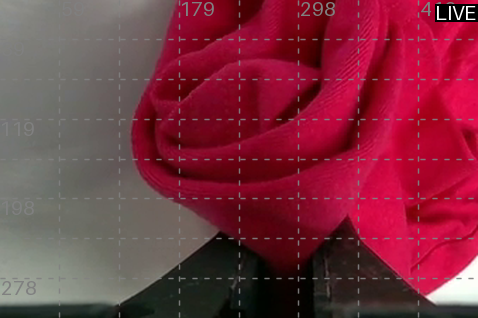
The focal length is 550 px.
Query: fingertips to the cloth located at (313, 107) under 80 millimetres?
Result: Yes
